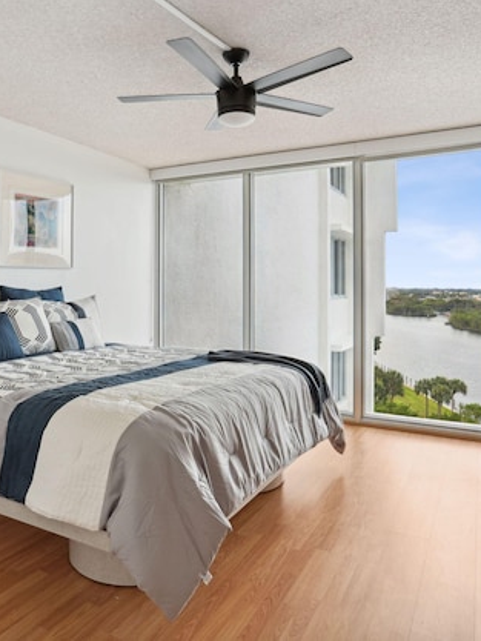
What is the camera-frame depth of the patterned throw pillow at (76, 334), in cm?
376.0
